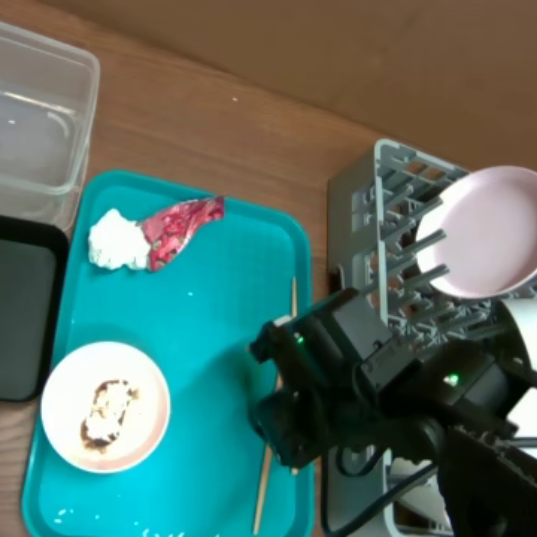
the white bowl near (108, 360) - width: 0.123 m
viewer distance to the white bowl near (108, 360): 0.488 m
